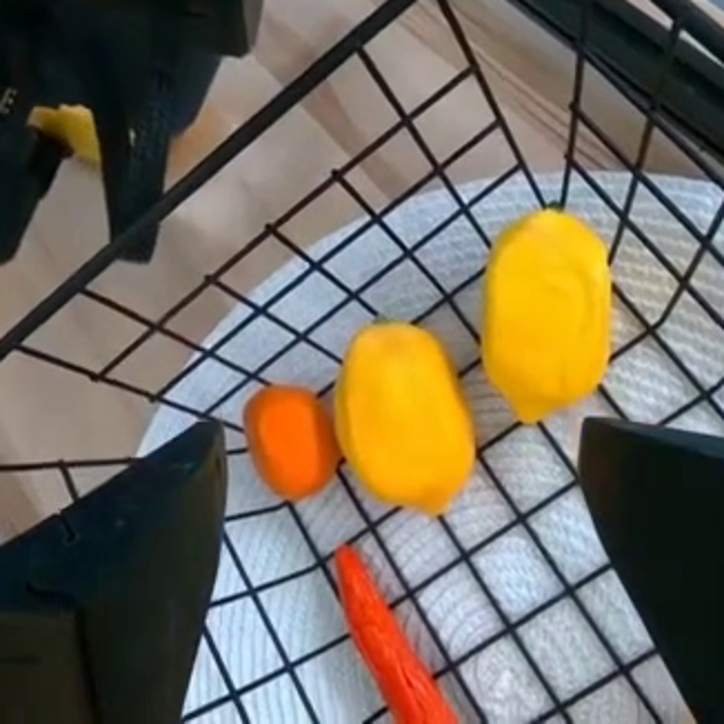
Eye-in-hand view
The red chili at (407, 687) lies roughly 17.4 centimeters from the fingertips.
